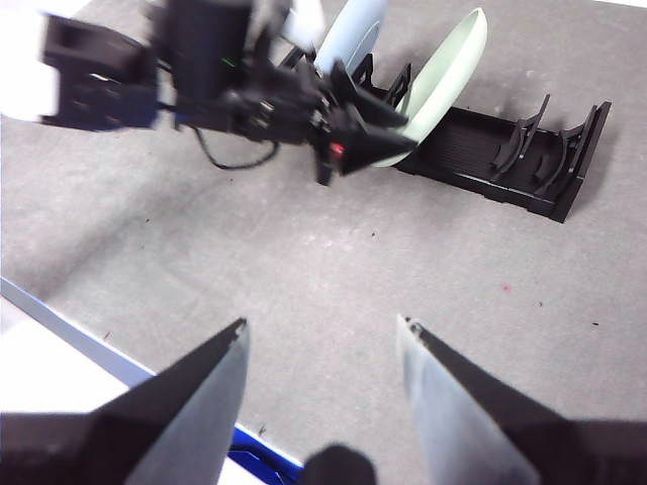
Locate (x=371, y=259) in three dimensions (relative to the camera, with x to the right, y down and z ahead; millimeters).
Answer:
(46, 21, 526)

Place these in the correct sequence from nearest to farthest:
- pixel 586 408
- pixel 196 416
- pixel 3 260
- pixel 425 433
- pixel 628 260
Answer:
pixel 196 416 < pixel 425 433 < pixel 586 408 < pixel 628 260 < pixel 3 260

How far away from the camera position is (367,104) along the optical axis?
0.413 metres

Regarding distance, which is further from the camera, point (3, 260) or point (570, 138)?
point (3, 260)

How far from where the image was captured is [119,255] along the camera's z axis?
22.75 inches

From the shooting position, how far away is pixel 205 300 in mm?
528

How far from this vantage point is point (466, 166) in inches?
22.26

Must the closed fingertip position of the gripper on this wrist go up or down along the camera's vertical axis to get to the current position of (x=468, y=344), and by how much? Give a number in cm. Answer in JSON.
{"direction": "down", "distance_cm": 7.8}

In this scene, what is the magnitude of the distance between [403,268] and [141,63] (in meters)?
0.327

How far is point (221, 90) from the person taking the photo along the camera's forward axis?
359mm

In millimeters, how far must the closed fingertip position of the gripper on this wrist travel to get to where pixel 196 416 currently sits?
53

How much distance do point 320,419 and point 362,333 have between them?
0.095 m

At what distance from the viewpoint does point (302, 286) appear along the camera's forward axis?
521mm

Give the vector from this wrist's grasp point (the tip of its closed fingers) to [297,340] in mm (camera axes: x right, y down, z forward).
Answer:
(-36, 80, 355)

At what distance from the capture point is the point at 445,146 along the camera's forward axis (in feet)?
1.923

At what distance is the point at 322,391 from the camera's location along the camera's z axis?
457 millimetres

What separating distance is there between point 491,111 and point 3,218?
2.252 ft

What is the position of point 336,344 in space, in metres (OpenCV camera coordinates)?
(0.005, 0.109, 0.481)

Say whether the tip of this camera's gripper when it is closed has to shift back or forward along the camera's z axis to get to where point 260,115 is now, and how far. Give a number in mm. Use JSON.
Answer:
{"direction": "forward", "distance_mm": 239}

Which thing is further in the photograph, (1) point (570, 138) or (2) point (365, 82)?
(2) point (365, 82)

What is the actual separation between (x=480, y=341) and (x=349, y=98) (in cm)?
27.0

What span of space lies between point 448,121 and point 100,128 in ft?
1.392

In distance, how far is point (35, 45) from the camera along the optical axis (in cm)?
30.1

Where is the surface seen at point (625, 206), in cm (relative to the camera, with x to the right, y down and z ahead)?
(33.0, -3.9, 51.5)

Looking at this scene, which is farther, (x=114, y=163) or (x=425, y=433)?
(x=114, y=163)

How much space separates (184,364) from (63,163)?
698mm

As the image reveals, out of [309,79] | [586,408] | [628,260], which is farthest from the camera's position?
[628,260]
